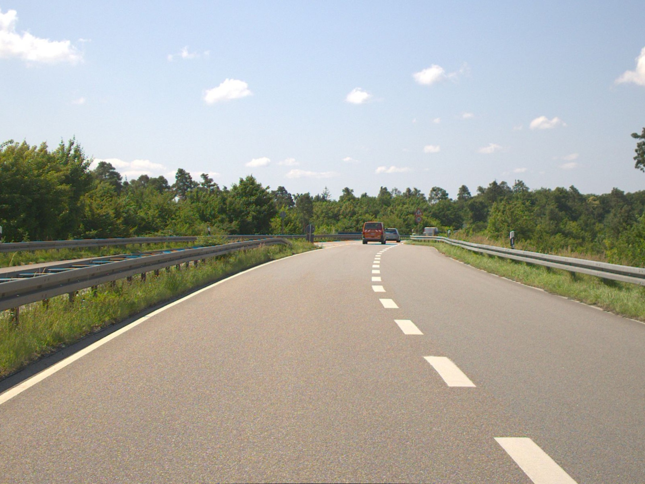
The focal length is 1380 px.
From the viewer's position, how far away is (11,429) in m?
10.2

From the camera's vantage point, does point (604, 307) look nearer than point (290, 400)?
No

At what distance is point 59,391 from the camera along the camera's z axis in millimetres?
12326

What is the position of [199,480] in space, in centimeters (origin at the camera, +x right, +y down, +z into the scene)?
(-74, 142, 829)

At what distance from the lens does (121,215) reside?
79250mm

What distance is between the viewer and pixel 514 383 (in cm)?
1331

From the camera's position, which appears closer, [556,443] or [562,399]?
[556,443]

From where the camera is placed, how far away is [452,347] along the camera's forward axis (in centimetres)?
1732

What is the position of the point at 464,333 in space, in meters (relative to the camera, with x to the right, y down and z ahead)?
(1.99, 1.28, 19.42)

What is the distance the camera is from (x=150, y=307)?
74.5ft

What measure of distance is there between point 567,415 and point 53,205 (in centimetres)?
5185

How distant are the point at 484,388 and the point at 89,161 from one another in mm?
56696

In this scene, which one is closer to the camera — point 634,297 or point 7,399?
point 7,399

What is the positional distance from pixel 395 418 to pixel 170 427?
177 cm

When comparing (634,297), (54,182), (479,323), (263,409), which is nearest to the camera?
(263,409)

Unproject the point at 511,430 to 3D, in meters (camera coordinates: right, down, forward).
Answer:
(1.40, 1.39, 10.27)

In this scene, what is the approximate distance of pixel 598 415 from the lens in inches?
441

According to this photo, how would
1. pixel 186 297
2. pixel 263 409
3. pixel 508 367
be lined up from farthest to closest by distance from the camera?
pixel 186 297
pixel 508 367
pixel 263 409

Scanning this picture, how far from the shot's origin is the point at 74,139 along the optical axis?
69.9 meters

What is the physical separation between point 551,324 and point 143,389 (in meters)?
10.3

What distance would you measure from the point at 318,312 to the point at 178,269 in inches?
379

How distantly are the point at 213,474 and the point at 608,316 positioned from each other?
53.5 feet

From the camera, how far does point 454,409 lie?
1147 cm
